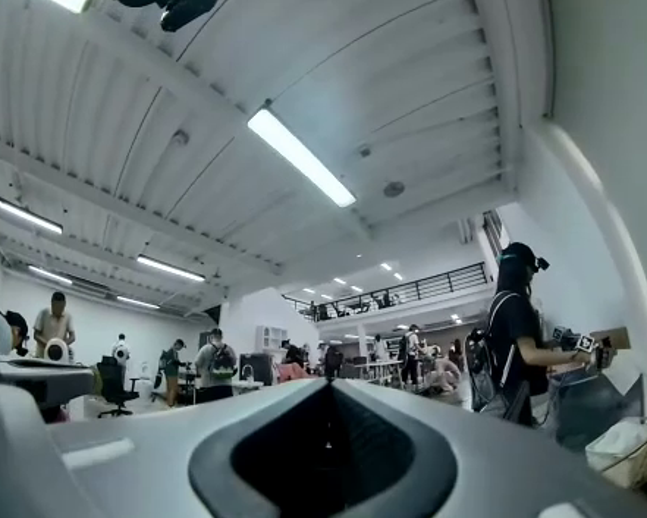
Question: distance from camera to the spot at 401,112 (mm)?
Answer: 1598 mm

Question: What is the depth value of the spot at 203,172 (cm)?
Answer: 208.3 cm

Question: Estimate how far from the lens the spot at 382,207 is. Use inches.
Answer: 108.0 in

